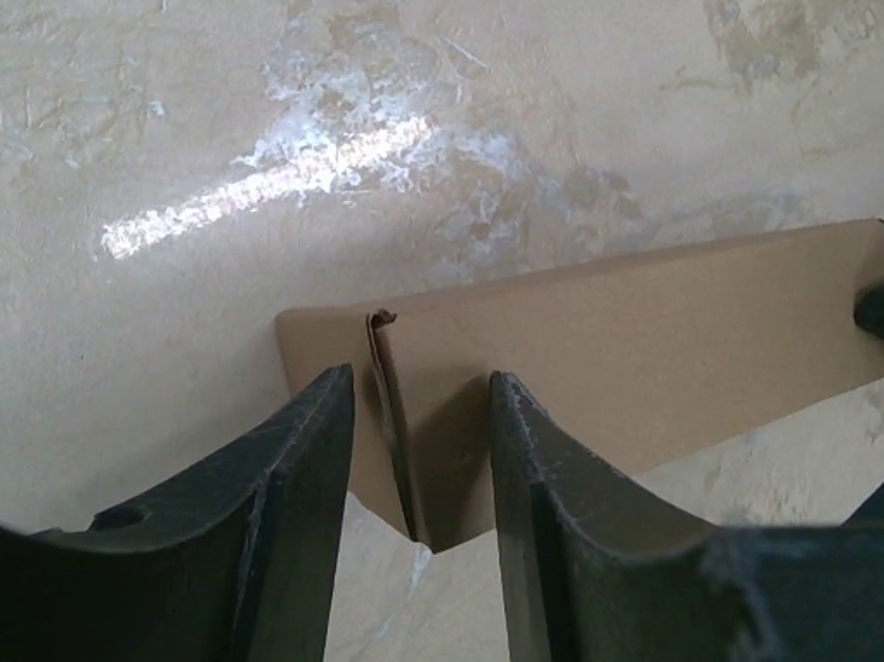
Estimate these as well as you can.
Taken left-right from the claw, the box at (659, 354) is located 6.0 centimeters right.
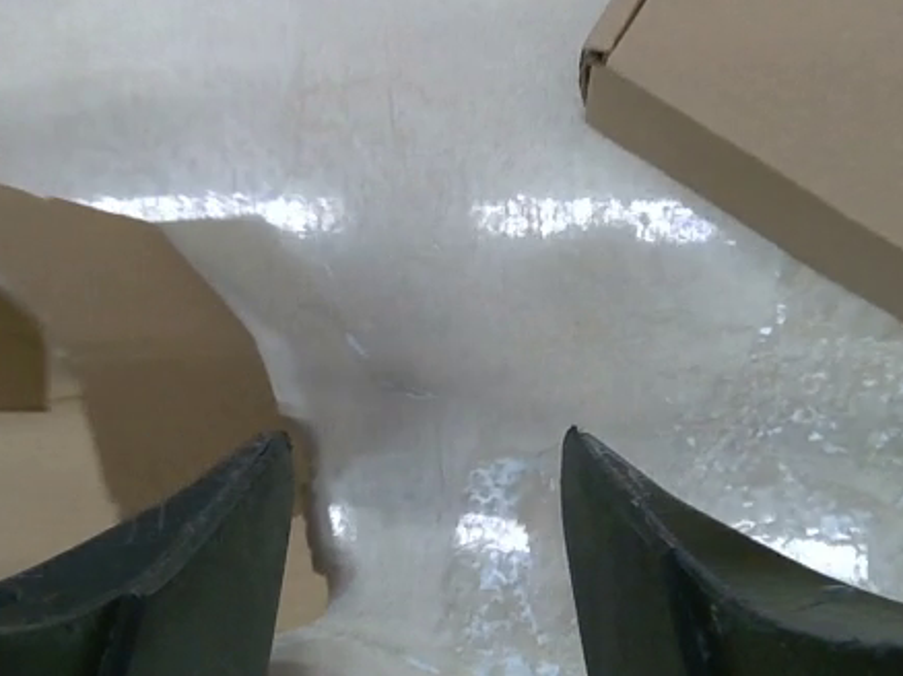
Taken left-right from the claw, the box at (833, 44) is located 7.8 centimeters right.
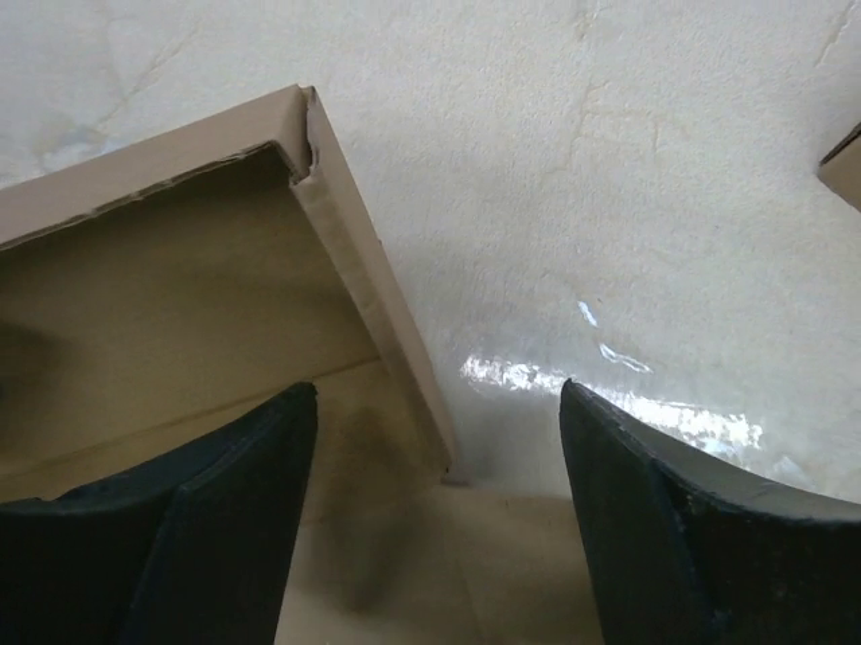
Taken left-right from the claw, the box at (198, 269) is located 6.3 centimeters left.
